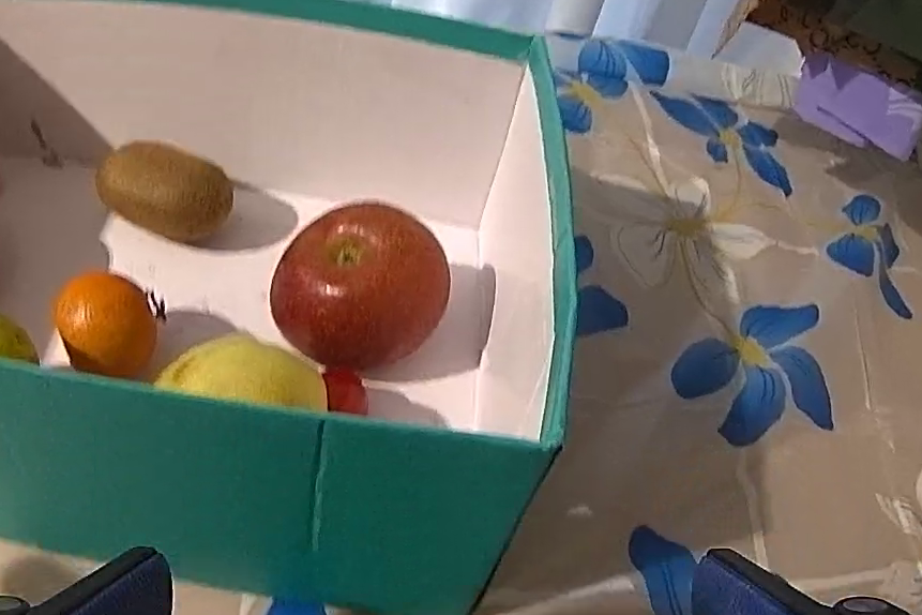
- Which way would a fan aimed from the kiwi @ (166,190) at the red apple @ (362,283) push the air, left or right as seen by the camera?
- Right.
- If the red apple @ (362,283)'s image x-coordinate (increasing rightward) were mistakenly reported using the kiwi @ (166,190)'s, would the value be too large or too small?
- Too small.
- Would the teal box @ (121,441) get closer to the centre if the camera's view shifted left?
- Yes.
